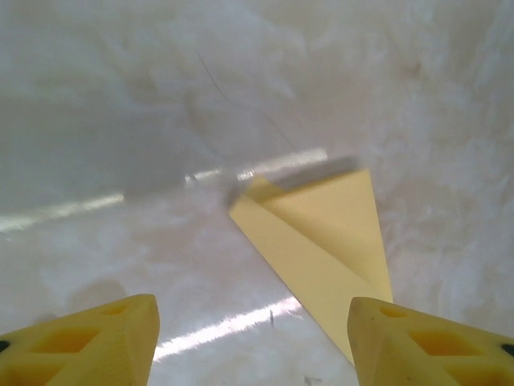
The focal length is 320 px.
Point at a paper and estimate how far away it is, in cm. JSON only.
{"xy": [316, 231], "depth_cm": 17.5}
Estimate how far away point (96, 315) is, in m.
0.076
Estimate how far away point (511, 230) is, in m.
0.222
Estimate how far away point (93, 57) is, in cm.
13.5
